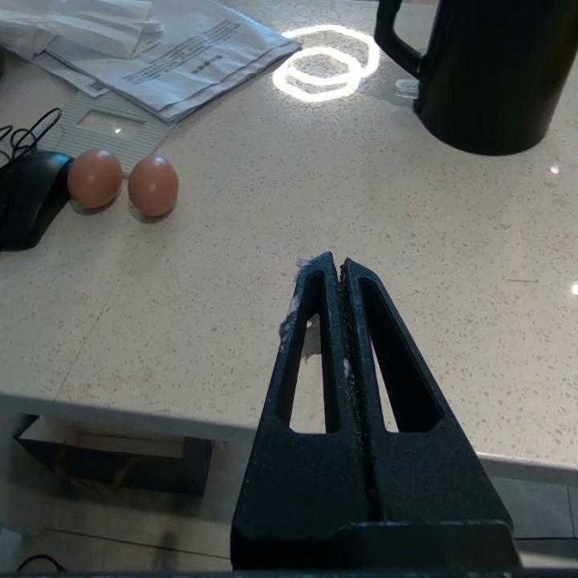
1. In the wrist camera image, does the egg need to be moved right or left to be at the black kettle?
right
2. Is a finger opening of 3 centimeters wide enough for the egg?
no
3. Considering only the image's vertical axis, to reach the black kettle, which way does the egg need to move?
up
